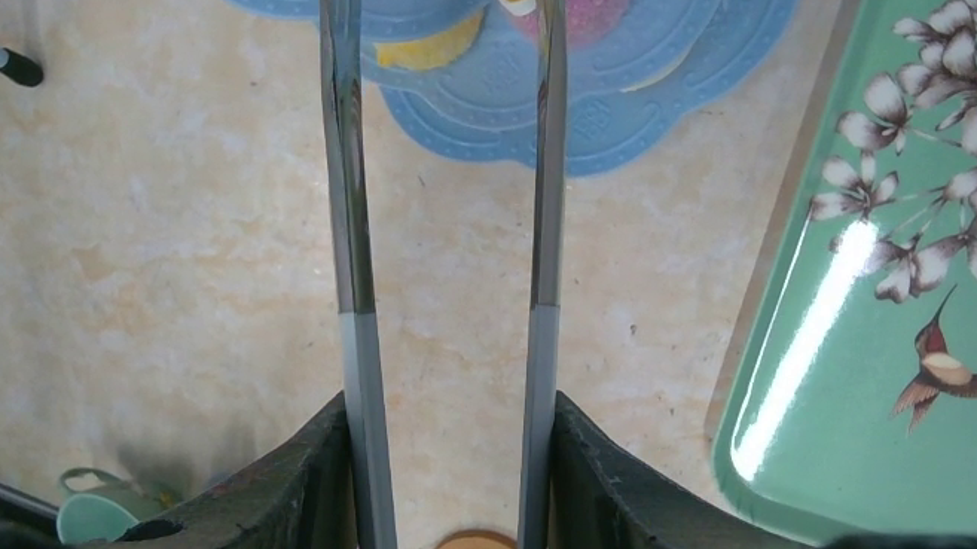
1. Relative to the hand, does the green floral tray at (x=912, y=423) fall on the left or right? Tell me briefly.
Right, as far as I can tell.
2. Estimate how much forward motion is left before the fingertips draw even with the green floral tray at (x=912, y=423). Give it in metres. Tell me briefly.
Approximately 0.097 m.
